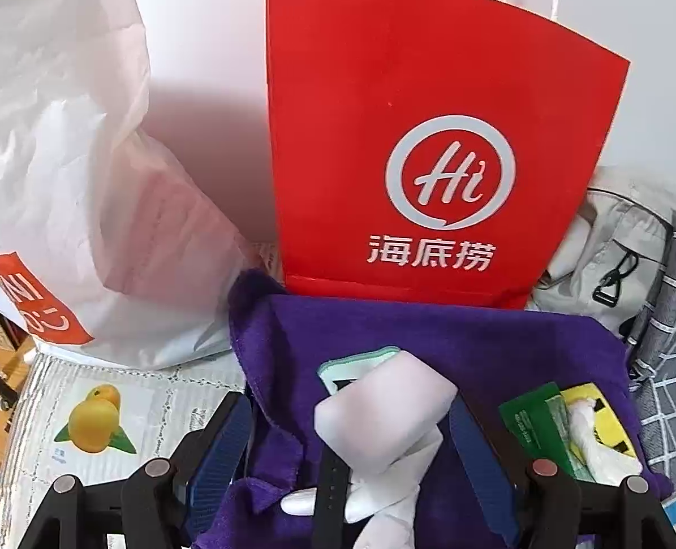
Weighing the mint case at (351, 368) against the red paper bag at (430, 142) for camera distance, the nearer is the red paper bag.
In camera coordinates, the point at (295, 423) has a depth of 23.5 cm.
The point at (536, 372) is at a depth of 27.4 cm.
Seen from the camera, the green packet at (532, 419) lies at a depth of 22.8 cm.
Between the black strap at (331, 504) and the purple plush cloth at (469, 334), the more distant from the lens is the purple plush cloth.
The yellow-white pouch at (597, 424) sits 21.1 cm from the camera.
